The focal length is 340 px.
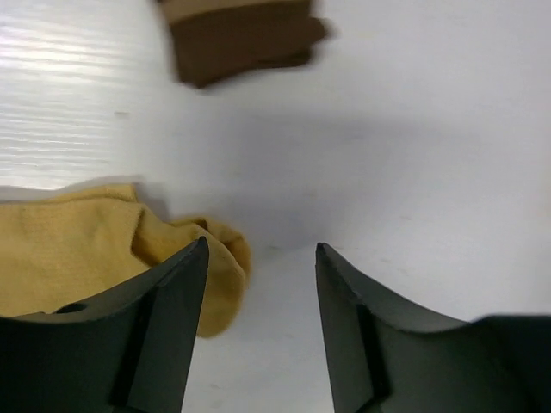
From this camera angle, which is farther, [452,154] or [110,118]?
[452,154]

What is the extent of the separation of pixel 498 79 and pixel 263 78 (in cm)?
15.3

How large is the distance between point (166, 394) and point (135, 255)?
7.7cm

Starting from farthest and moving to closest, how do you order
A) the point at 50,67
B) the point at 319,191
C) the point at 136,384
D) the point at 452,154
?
1. the point at 452,154
2. the point at 319,191
3. the point at 50,67
4. the point at 136,384

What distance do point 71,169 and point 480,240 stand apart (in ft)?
0.860

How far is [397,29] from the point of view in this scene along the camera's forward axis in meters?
0.177

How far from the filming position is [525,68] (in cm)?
21.2

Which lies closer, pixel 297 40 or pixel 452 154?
pixel 297 40

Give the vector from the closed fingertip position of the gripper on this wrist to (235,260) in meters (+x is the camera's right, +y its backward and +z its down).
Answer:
(-0.015, -0.031, 0.010)

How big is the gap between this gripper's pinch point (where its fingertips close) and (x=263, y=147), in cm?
5.4

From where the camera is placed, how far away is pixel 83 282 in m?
0.156

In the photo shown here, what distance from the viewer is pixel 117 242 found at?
0.505 feet

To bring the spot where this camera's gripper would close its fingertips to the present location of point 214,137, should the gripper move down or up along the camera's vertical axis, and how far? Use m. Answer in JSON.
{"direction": "up", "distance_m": 0.052}

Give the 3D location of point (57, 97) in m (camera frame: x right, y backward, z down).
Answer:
(-0.089, -0.137, -0.046)

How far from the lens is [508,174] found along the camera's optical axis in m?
0.234

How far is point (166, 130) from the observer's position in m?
0.154

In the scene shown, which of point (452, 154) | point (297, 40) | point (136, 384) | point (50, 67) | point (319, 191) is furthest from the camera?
point (452, 154)

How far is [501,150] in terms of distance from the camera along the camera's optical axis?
0.225m

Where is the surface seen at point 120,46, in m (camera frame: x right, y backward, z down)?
(-0.064, -0.139, -0.068)

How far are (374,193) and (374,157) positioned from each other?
22 millimetres

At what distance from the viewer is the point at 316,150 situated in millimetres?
182

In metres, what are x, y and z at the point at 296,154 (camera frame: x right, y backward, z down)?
(0.012, -0.179, -0.029)

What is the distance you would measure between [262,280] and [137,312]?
0.398 ft

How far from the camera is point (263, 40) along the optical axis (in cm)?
14.5

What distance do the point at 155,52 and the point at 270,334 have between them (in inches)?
6.52

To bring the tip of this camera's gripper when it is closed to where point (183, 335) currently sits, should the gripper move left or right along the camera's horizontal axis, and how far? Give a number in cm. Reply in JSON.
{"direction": "left", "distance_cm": 2.5}

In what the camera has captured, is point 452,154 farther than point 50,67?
Yes
